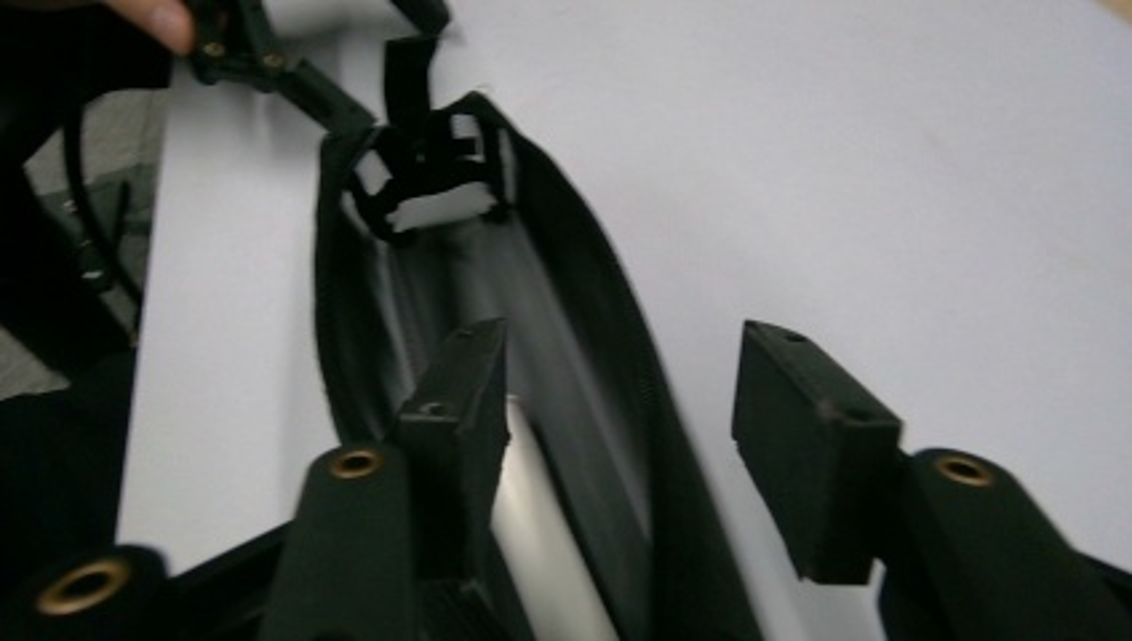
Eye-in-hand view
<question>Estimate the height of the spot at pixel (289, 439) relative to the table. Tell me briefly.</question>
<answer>It's 0.0 cm up.</answer>
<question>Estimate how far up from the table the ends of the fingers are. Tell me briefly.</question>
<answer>I'd estimate 9.3 cm.</answer>
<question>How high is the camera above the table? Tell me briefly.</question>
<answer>The camera is at 19.2 cm.</answer>
